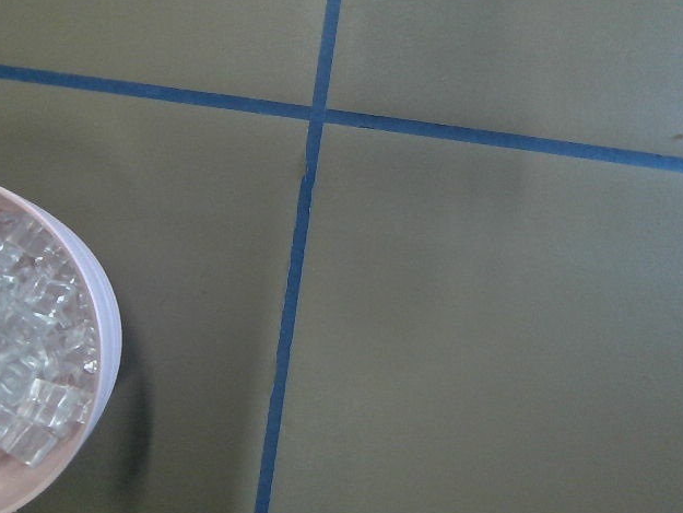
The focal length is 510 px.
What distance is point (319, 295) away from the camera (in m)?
0.37

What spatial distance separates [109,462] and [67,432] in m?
0.07

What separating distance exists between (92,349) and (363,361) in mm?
182

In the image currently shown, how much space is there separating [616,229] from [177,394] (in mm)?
342

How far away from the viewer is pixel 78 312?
12.47 inches

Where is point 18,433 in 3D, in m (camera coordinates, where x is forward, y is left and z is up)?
(0.314, 0.202, -0.111)

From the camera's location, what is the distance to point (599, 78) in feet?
1.19

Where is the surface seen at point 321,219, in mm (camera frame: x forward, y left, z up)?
(368, 14, 27)

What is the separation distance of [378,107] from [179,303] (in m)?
0.20

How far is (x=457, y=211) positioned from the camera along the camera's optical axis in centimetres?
36.7

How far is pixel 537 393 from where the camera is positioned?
0.37 m

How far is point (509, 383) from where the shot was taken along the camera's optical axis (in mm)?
369

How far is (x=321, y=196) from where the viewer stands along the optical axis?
14.48 inches

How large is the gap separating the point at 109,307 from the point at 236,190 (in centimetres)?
12.1

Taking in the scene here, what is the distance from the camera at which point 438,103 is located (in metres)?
0.36

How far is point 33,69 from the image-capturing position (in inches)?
14.49

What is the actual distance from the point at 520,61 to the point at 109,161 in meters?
0.31

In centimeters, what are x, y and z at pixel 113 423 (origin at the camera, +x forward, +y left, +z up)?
(37.2, 16.8, -12.3)
